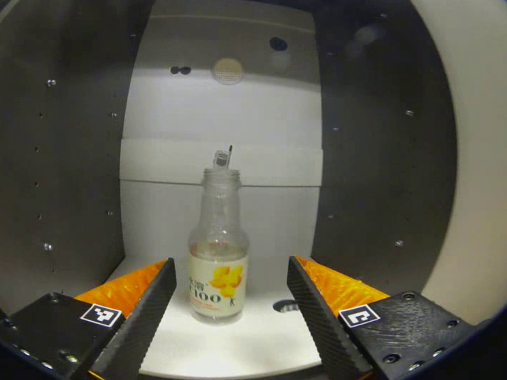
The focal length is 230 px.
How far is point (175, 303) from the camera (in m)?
0.229
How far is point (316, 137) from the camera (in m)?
0.386
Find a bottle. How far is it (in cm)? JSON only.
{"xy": [217, 242], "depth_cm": 19.5}
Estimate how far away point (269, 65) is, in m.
0.379
